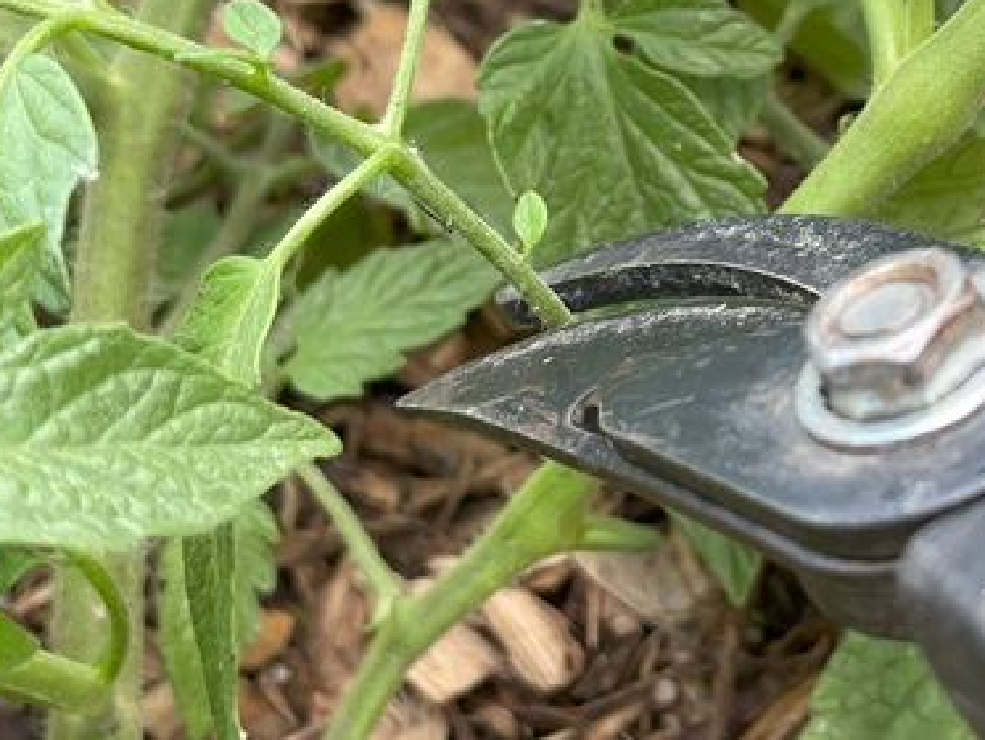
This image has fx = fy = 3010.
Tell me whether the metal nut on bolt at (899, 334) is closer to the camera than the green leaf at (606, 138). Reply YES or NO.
YES
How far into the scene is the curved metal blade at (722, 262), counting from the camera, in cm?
28.8
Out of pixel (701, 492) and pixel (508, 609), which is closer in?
pixel (701, 492)
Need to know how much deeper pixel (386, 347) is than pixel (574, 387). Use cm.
7.7
